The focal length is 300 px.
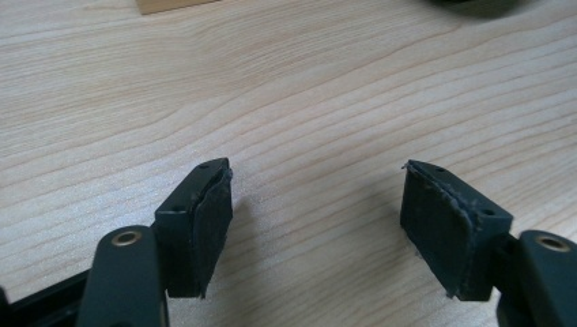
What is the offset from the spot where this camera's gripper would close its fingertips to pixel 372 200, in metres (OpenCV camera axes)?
(0.023, 0.007, 0.003)

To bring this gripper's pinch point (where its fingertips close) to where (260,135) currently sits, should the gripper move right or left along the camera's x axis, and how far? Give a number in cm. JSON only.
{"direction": "left", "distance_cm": 2.2}

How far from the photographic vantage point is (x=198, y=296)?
0.071 meters

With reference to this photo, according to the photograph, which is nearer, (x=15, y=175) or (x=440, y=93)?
(x=15, y=175)

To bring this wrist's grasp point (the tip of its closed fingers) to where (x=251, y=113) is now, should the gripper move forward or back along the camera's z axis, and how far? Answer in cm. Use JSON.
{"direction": "forward", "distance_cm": 2.1}

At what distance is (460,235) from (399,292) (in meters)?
0.041

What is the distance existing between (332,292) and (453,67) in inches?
5.05

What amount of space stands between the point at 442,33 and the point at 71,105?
19.4cm

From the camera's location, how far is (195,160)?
122 millimetres

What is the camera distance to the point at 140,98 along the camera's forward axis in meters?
0.137

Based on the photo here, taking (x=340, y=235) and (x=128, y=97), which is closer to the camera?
(x=340, y=235)

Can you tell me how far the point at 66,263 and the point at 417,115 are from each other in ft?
0.499

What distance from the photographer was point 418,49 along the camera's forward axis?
158 millimetres

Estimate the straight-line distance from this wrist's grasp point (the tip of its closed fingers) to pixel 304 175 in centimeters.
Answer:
0.8

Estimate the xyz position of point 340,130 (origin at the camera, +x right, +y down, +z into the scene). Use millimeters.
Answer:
(23, -15, 132)

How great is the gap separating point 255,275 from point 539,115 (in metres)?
0.149

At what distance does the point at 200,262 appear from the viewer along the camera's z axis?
7.1 cm

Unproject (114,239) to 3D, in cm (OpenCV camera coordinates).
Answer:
(-3.8, 1.7, 6.5)

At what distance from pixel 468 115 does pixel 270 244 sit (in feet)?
0.359

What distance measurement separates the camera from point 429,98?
14.2 centimetres

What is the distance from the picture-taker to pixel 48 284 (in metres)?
0.097

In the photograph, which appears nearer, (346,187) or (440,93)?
(346,187)

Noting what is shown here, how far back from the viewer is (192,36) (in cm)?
15.9

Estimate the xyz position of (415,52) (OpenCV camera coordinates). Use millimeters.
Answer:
(68, -59, 157)

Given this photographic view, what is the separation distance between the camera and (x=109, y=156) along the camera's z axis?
0.121 metres
